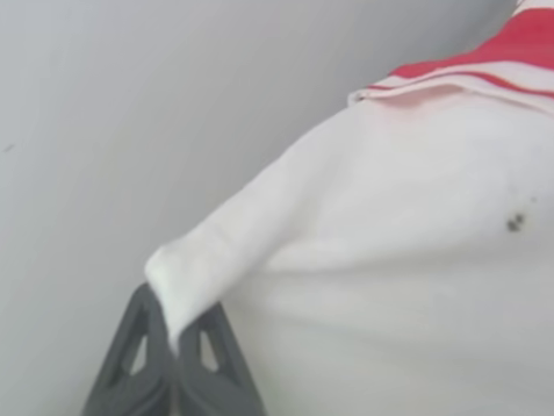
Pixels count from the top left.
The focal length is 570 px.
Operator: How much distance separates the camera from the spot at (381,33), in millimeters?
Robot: I'd say 565 mm.
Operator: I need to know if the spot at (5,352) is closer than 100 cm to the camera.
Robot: Yes.
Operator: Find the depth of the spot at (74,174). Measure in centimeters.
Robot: It's 45.5 cm away.
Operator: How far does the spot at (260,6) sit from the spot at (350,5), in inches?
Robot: Around 3.7 in.
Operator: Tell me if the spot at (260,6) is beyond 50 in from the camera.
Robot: No.
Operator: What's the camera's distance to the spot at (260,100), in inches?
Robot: About 20.7 in.
